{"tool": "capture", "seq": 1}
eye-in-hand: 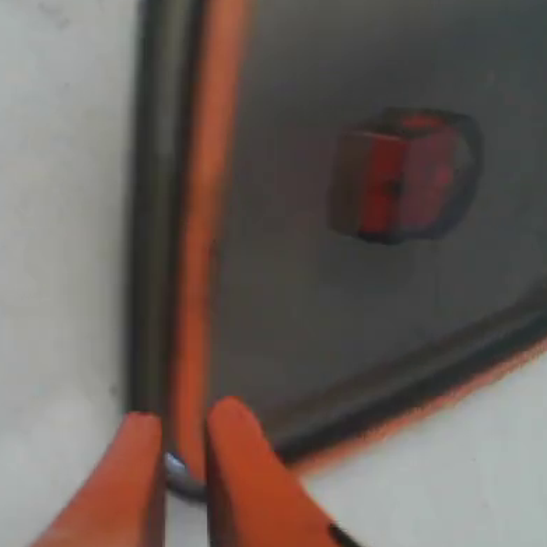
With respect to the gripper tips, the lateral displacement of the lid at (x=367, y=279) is 0.057 metres to the right.
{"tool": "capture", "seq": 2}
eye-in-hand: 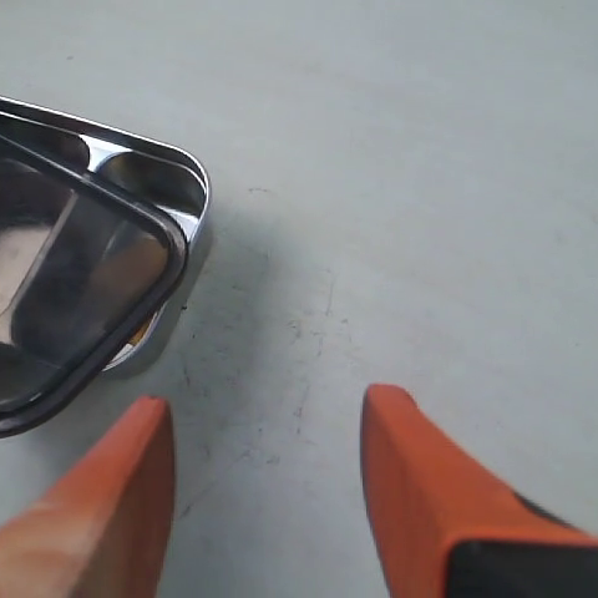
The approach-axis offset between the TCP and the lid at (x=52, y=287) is 0.212 metres.
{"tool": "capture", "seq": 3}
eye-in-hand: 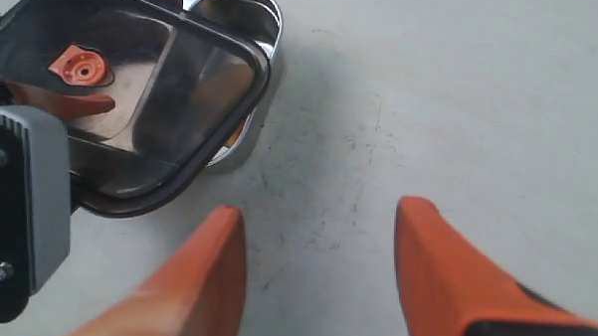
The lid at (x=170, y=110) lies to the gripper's left.
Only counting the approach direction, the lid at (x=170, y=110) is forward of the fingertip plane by 0.210 metres.
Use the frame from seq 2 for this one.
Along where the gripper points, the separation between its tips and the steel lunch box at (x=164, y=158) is 0.285 metres.
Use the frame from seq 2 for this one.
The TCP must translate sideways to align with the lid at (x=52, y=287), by 0.114 metres to the left.
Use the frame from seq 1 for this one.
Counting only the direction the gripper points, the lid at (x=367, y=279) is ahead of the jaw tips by 0.098 metres.
